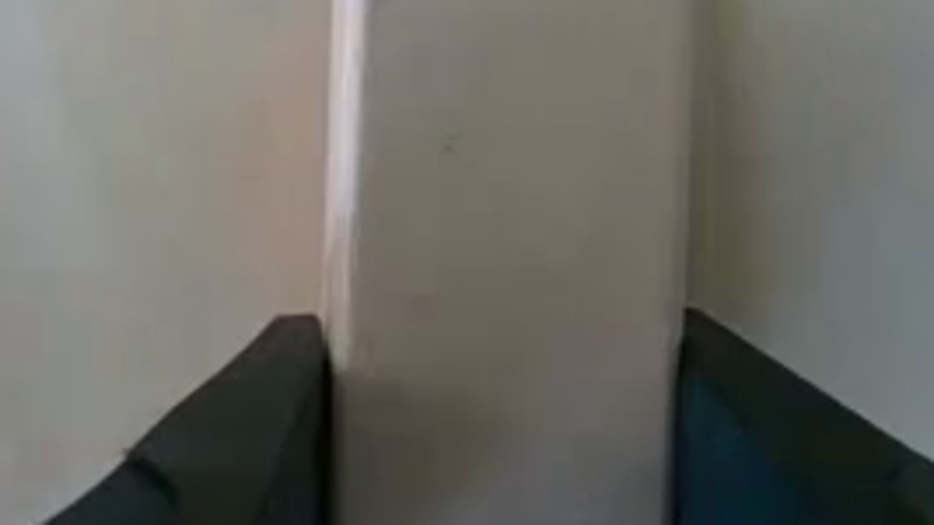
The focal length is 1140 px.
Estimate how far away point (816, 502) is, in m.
0.07
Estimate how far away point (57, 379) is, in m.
0.12
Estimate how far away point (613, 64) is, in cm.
9.0
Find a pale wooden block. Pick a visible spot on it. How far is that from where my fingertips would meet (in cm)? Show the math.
Where the fingertips would meet: at (491, 377), depth ≈ 11.0 cm
Pale wooden block: at (505, 215), depth ≈ 9.0 cm
Ahead = object depth − fingertip depth = 9.0 − 11.0 = -2.0 cm
Right of the fingertips ≈ -0.1 cm
Down from the fingertips ≈ -1.6 cm
Total distance = √(ahead² + right² + down²) = √((-2.0)² + (-0.1)² + (-1.6)²) = 2.6 cm
